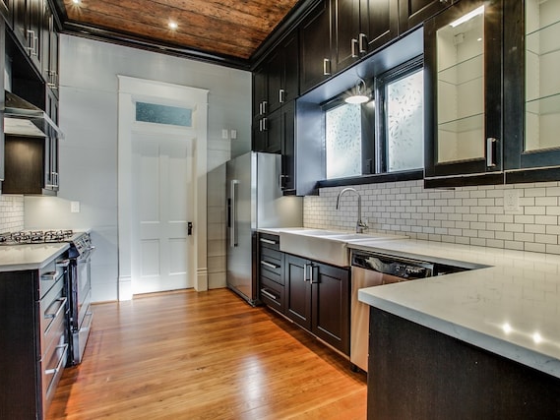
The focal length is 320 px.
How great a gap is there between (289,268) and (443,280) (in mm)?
1993

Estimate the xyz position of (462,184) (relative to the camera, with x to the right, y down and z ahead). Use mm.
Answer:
(1052, -148, 1876)

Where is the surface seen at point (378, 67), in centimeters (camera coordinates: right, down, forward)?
(81, -118, 266)

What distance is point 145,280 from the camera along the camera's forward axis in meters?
4.16

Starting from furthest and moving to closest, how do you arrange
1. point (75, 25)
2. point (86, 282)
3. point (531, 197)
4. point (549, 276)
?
point (75, 25) > point (86, 282) > point (531, 197) > point (549, 276)

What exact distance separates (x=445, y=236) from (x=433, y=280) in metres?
1.41

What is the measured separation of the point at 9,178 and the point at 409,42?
136 inches

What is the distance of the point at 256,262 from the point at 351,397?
1940mm

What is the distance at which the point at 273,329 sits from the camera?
3.04 meters

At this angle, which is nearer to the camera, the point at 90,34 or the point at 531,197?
the point at 531,197

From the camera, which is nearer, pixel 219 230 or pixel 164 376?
pixel 164 376

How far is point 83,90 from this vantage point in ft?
12.1

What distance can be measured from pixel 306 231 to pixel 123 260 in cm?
227

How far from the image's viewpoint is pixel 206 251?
435 cm

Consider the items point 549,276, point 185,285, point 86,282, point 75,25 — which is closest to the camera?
point 549,276

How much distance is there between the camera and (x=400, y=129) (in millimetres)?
2779

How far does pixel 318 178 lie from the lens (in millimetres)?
3687

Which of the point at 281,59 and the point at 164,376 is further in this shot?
the point at 281,59

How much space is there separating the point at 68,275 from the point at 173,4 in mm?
2817

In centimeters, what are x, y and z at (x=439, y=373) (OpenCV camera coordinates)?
(39, 40, 79)

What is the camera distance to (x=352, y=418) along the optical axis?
1.78 meters

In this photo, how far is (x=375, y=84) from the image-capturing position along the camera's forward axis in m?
2.88

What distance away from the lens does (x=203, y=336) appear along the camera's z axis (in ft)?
9.24
